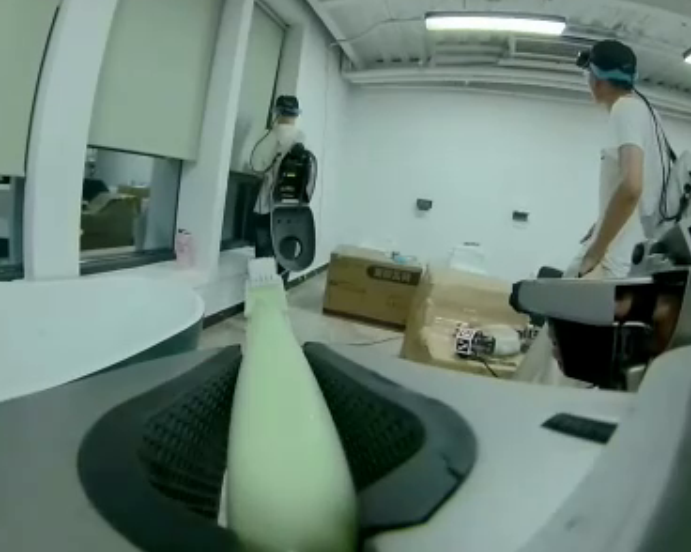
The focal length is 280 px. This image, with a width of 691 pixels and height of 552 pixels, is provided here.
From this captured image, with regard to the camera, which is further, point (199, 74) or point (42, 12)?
point (199, 74)

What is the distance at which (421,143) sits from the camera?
336.3cm

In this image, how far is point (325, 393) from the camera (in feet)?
0.32

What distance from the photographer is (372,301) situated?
246.3 cm

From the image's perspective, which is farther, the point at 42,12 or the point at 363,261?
the point at 363,261

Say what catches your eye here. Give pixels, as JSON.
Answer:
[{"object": "handle", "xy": [288, 470]}]

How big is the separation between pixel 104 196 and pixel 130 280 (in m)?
0.65

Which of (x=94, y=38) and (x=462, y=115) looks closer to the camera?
(x=94, y=38)

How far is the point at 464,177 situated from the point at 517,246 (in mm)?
1056

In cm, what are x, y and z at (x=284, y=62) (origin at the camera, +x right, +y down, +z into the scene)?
(-48.1, -191.1, 206.1)

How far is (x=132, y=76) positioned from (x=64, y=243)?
0.91m

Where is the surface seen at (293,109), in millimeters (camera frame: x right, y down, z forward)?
(-334, -1177, 1776)

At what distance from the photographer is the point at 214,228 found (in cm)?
166.1

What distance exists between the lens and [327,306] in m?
2.52

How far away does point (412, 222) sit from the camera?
3.62 metres

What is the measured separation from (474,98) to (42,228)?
165.40 inches

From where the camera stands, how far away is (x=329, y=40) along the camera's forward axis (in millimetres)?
2447

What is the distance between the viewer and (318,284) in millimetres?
3235
